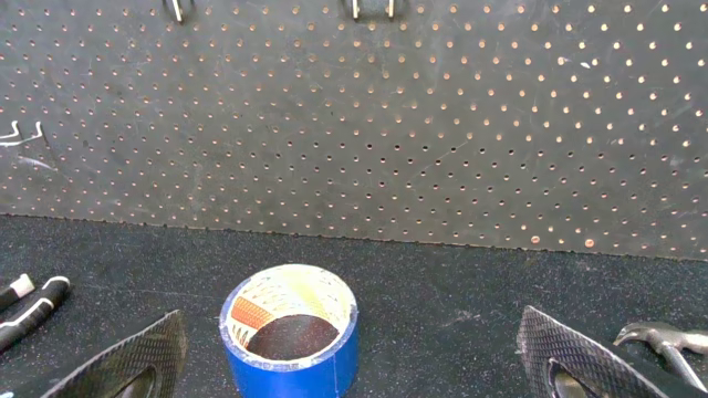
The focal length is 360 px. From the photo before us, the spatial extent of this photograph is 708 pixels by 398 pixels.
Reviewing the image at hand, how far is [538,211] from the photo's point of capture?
343mm

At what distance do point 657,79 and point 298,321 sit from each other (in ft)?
1.124

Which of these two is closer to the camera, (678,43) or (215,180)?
(678,43)

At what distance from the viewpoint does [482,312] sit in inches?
11.62

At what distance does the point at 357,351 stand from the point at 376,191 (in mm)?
156

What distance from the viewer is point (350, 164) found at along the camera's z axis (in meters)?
0.348

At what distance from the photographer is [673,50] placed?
0.272 metres

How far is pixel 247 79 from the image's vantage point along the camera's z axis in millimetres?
325

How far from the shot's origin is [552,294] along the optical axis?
0.310 m

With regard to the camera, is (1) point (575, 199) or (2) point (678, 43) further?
(1) point (575, 199)

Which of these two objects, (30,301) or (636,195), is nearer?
(30,301)

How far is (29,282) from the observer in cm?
32.5

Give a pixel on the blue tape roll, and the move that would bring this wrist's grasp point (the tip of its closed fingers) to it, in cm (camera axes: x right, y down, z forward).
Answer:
[290, 331], offset (-4.9, 7.1, 18.6)

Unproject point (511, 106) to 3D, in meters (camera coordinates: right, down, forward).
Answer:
(0.135, -0.081, 0.305)

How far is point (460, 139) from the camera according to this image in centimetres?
32.3

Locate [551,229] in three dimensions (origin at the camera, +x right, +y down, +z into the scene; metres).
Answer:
(0.193, 0.026, 0.349)

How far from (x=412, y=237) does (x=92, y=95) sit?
34.8cm

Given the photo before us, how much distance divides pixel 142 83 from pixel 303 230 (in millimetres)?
211
